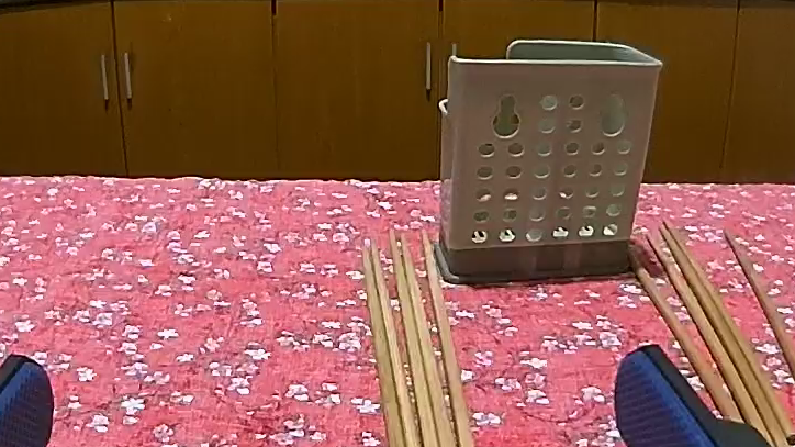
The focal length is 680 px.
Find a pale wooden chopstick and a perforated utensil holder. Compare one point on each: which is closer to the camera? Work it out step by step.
Pale wooden chopstick: at (400, 433), depth ≈ 28.4 cm
Perforated utensil holder: at (546, 130), depth ≈ 38.8 cm
Compare the depths: 28.4 < 38.8
Closer to the camera: pale wooden chopstick
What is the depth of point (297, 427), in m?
0.29
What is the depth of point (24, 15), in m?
1.49
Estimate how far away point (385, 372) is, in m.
0.33
